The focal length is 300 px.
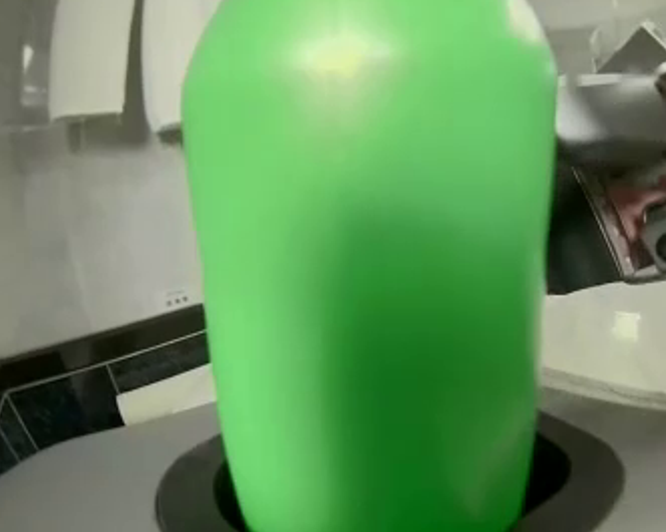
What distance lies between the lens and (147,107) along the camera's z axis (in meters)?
0.511

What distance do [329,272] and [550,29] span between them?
2.714 metres

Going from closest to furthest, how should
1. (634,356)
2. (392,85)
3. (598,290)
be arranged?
(392,85), (634,356), (598,290)

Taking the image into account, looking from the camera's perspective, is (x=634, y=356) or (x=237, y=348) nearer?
(x=237, y=348)

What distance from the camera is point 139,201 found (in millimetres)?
571

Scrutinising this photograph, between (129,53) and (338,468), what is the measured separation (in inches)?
29.67

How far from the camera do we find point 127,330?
597mm

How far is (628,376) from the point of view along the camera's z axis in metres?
0.357

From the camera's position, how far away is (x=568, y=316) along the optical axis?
57.2cm

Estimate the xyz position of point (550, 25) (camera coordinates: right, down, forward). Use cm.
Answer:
(153.0, -172.2, 138.2)

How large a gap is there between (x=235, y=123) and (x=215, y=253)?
0.079 ft

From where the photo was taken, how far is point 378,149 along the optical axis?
0.138 ft

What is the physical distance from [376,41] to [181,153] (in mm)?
682

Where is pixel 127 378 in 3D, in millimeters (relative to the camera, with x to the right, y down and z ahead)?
(-448, 252, 606)

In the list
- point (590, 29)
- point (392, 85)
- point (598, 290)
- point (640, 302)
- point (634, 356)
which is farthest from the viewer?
point (590, 29)

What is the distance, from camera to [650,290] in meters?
0.559

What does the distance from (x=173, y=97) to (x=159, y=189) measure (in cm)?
19.6

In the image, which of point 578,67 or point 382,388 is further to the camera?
point 578,67

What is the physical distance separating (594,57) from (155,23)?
8.823 ft

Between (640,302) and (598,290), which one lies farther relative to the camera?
(598,290)

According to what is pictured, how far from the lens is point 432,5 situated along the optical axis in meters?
0.038

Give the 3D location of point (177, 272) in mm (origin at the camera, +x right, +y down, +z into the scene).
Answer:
(-340, 20, 647)

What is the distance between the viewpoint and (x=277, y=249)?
49mm
